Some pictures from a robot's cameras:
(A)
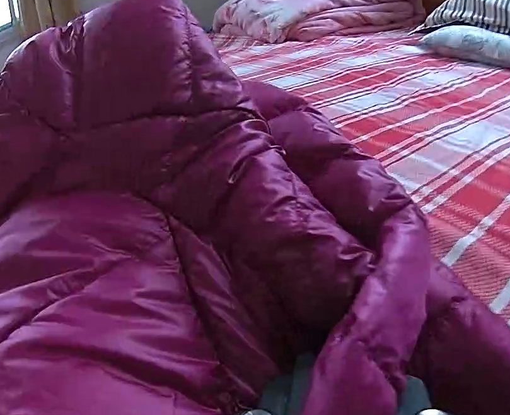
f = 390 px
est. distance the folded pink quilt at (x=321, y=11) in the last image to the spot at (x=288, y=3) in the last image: 90 millimeters.
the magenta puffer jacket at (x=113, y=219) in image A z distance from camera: 158 millimeters.
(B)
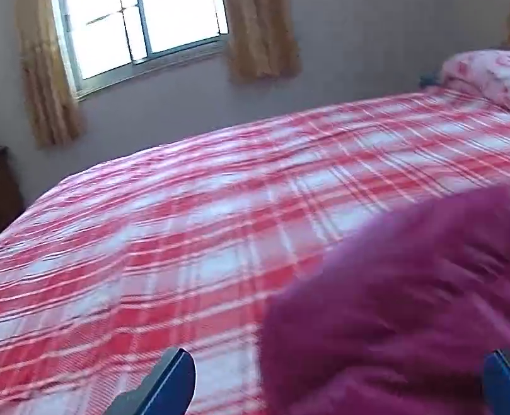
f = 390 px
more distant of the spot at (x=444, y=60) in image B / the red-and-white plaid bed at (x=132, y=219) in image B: The spot at (x=444, y=60) in image B.
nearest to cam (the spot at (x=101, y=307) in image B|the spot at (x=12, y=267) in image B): The spot at (x=101, y=307) in image B.
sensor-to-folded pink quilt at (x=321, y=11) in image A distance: 956 millimeters.
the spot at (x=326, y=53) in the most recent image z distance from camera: 1984 millimeters.
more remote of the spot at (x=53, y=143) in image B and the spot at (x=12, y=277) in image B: The spot at (x=53, y=143) in image B.
